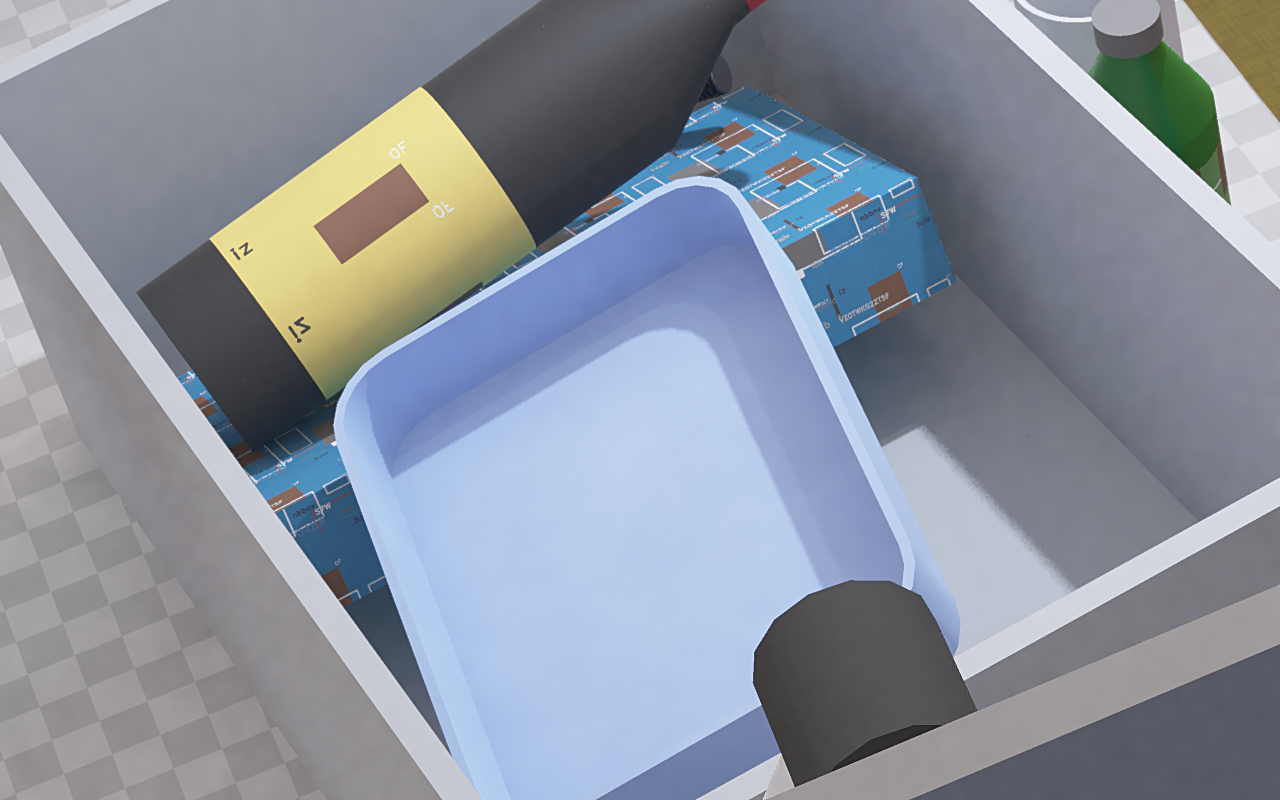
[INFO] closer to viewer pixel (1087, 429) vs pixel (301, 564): pixel (301, 564)
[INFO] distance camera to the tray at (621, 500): 1.9 m
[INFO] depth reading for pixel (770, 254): 1.9 m
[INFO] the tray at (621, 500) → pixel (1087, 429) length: 0.3 m
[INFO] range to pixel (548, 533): 1.9 m
